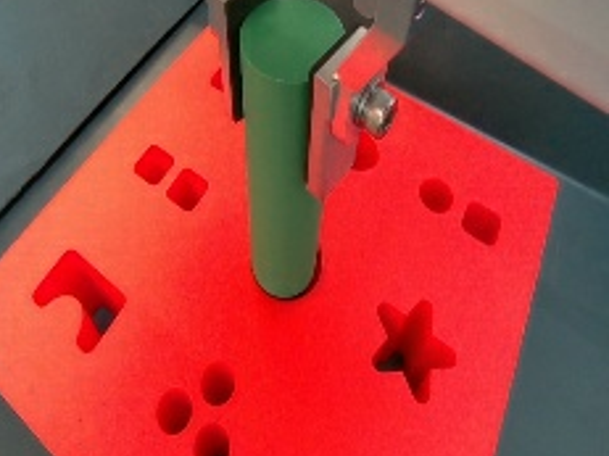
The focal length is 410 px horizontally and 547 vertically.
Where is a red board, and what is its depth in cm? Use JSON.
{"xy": [130, 328], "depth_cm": 19.0}
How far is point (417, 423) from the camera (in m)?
0.170
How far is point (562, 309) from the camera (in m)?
0.245
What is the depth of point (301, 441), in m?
0.168
